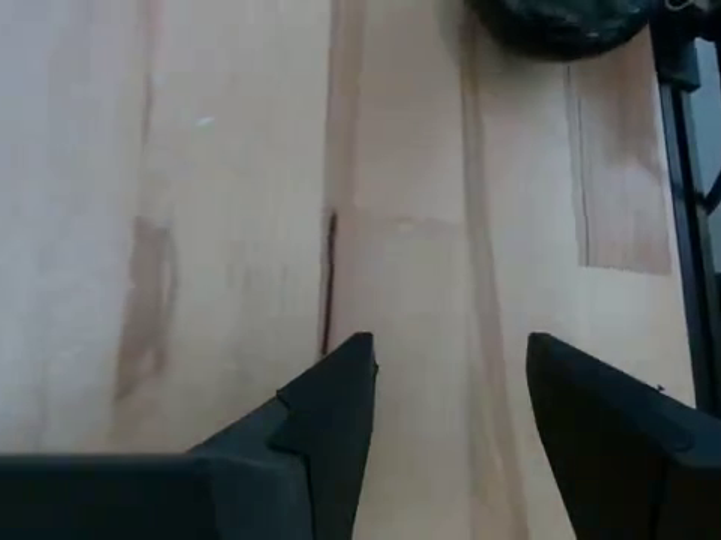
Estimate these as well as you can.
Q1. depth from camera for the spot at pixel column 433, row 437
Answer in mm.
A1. Approx. 136 mm.

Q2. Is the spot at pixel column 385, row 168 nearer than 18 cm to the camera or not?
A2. Yes.

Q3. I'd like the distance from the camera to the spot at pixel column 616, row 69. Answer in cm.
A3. Approx. 19.5 cm.

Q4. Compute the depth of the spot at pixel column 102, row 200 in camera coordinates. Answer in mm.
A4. Approx. 119 mm.

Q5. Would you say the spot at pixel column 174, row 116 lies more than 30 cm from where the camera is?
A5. No.

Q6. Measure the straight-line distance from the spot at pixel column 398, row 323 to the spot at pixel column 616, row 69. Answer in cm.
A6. Approx. 15.0 cm.

